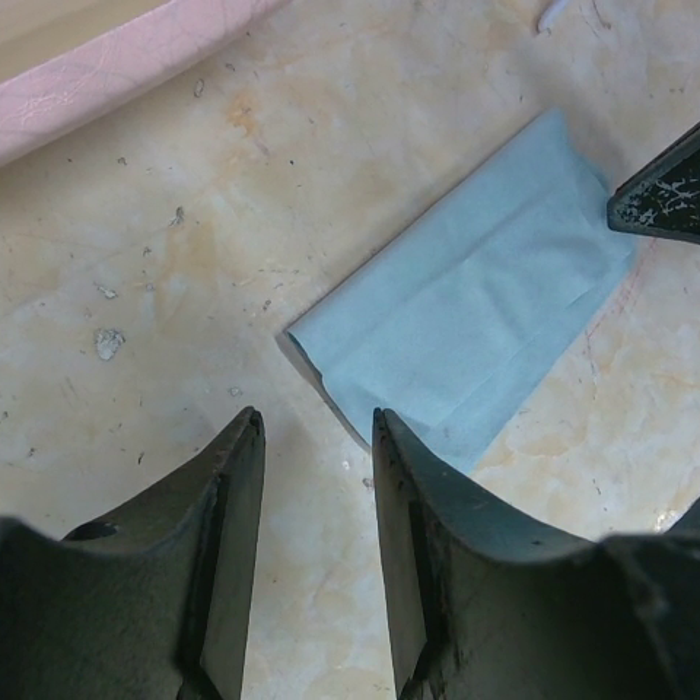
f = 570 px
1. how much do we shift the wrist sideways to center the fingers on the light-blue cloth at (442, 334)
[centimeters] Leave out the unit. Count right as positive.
4.2
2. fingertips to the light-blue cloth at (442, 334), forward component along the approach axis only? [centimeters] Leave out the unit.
4.8
